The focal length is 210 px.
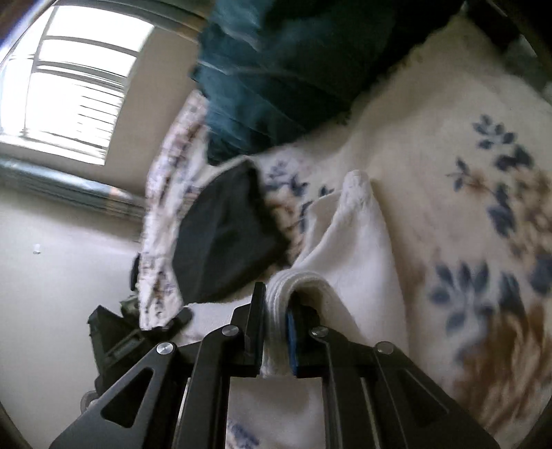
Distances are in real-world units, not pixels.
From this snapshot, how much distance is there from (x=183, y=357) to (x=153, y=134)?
163.9 centimetres

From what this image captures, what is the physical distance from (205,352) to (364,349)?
0.057m

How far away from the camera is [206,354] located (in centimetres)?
6.0

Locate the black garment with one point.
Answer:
[224, 235]

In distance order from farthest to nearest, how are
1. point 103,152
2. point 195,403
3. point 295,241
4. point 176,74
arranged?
point 103,152
point 176,74
point 295,241
point 195,403

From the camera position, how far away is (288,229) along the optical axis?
0.295 m

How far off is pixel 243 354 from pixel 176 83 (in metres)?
1.468

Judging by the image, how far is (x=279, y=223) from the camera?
0.309m

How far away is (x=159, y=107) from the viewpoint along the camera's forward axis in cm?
107.4

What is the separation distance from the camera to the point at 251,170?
0.378m

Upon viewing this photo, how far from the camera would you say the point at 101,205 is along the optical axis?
1.432 m

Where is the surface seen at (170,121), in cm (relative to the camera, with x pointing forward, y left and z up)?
(118.9, 72.7, 78.2)

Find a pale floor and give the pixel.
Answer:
[52, 276]

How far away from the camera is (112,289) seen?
4.824ft

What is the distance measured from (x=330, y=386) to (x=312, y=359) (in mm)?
16

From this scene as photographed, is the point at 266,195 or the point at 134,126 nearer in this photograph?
the point at 266,195

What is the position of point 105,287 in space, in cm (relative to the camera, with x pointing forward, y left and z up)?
(143.1, 155.2, -49.4)

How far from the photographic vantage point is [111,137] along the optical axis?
3.650 ft

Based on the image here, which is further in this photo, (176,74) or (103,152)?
(103,152)

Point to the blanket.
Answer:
[466,173]

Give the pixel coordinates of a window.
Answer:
[76,79]

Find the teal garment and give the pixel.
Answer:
(276, 76)
